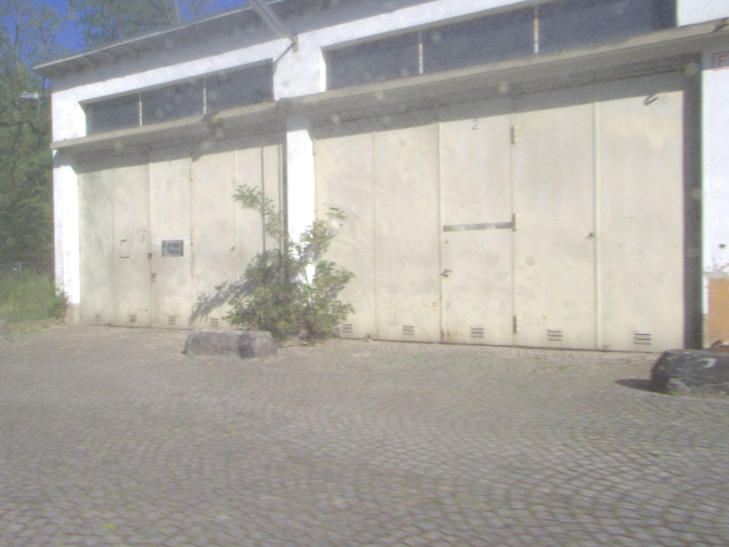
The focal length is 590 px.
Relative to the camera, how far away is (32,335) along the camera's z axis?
1087 cm

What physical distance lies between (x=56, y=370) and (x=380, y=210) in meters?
5.41

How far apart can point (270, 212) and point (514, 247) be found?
13.7 ft

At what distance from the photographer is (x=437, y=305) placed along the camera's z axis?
31.1 feet

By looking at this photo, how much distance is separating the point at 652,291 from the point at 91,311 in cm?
1063

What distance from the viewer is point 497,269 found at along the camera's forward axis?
9.15 metres

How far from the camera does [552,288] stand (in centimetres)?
888

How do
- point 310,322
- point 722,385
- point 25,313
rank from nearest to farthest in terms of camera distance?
1. point 722,385
2. point 310,322
3. point 25,313

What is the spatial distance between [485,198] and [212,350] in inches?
180

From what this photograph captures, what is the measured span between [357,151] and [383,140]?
48 cm

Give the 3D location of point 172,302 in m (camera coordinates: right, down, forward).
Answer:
(-3.88, 0.57, 11.61)

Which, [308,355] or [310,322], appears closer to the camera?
[308,355]

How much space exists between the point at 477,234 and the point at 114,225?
299 inches

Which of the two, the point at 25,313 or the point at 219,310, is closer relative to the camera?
the point at 219,310

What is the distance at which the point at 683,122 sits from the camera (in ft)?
27.0

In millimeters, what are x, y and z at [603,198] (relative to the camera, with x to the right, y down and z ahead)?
(3192, -976, 8603)

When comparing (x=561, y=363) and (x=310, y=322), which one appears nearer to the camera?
(x=561, y=363)

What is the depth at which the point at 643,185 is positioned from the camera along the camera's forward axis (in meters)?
8.41

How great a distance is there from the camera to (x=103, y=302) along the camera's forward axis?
1239 centimetres

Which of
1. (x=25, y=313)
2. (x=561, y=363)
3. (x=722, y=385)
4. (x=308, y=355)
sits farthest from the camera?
(x=25, y=313)

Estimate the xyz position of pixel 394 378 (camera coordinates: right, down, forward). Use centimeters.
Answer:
(32, 116, 691)

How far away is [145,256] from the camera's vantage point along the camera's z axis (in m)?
11.8

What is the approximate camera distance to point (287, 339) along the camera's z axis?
986cm
